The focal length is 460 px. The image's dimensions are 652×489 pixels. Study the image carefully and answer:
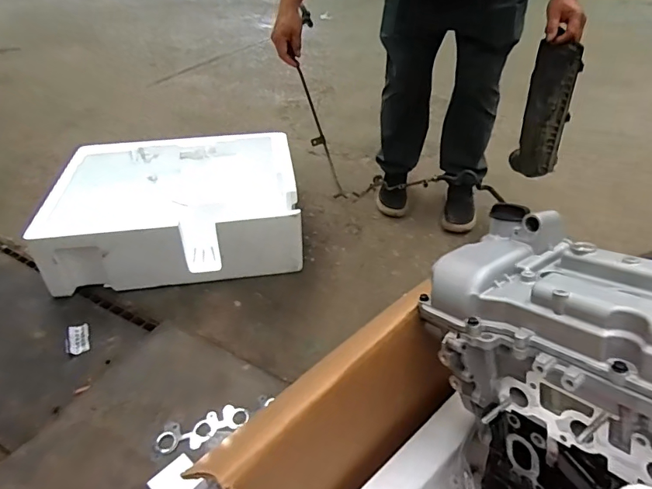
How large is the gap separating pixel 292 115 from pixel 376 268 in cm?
118.6

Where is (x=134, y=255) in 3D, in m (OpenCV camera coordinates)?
(-0.523, 0.029, 1.248)

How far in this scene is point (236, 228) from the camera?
1.245m

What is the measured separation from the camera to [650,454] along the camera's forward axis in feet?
1.489

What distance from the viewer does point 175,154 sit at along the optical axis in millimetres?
1624

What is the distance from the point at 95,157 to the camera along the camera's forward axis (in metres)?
1.512

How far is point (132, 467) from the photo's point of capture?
3.094 ft

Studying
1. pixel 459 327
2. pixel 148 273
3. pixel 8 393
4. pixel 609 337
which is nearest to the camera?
pixel 609 337

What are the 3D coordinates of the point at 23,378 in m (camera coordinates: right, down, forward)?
(-0.723, 0.318, 1.111)

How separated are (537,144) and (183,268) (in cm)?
102.3

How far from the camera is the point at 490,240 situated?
63.3 cm

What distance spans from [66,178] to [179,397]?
2.683ft

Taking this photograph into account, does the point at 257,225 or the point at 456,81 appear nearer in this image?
the point at 257,225

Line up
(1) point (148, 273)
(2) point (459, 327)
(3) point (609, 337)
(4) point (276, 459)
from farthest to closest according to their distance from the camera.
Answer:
1. (1) point (148, 273)
2. (2) point (459, 327)
3. (4) point (276, 459)
4. (3) point (609, 337)

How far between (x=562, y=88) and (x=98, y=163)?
55.14 inches

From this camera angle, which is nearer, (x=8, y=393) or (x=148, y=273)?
(x=8, y=393)

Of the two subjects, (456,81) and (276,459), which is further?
(456,81)

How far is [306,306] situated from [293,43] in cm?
70.0

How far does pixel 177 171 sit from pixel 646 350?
1.528 meters

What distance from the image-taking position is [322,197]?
1737 millimetres

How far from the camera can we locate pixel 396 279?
53.66 inches

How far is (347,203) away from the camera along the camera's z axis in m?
1.701

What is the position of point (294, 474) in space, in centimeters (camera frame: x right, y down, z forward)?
(-3.6, 26.3, 54.3)
